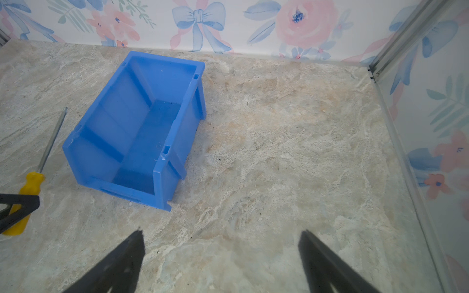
**For alignment with the screwdriver, what lateral step should the arm take (centimetres)? Answer in a sentence.**
For the fingers to line up with the screwdriver, the hand should shift 24.6 cm to the left.

**How far does the blue bin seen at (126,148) lie from the point of view of this shot (centimetres)? Answer in a sentence.**
In camera coordinates, the blue bin has a depth of 34.4 cm.

**Along the direction of approach, how far does the screwdriver lie ahead of the tips (centimetres)? Answer in a sentence.**
The along-axis distance from the fingertips to the screwdriver works out to 10.6 cm.

**The blue bin, left of the hand or right of it? Answer in a sentence.**
In the photo, the blue bin is found to the left of the gripper.

